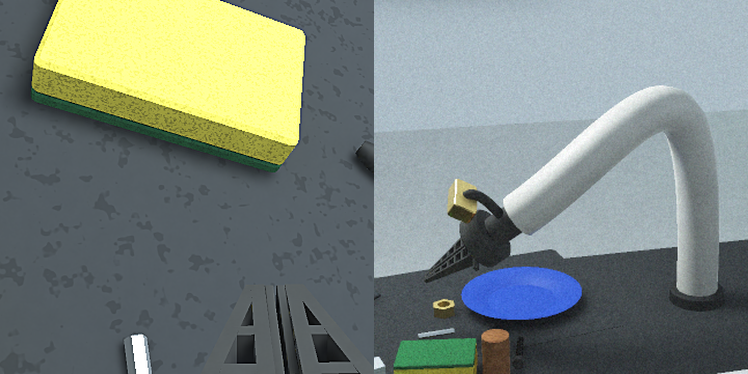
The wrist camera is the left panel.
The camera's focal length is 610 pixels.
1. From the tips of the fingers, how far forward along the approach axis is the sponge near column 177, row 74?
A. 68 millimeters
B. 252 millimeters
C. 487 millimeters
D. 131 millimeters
D
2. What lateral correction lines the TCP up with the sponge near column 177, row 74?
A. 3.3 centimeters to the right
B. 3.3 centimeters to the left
B
